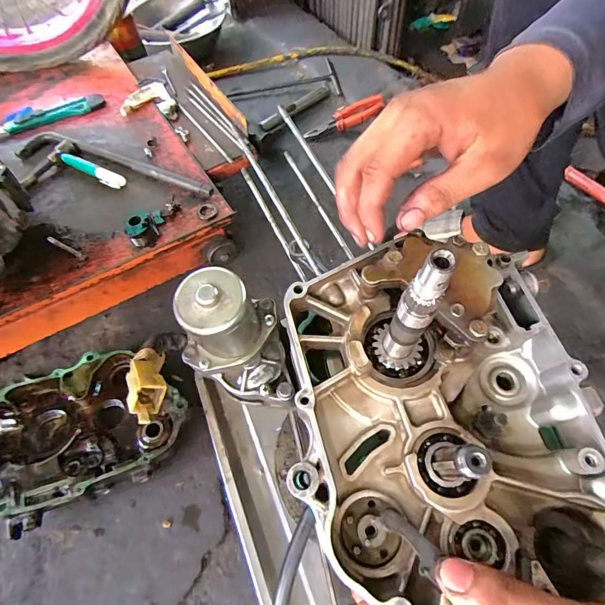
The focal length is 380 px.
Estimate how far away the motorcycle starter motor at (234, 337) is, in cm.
28.0
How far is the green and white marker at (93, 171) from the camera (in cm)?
53.5
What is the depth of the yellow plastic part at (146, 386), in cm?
24.4
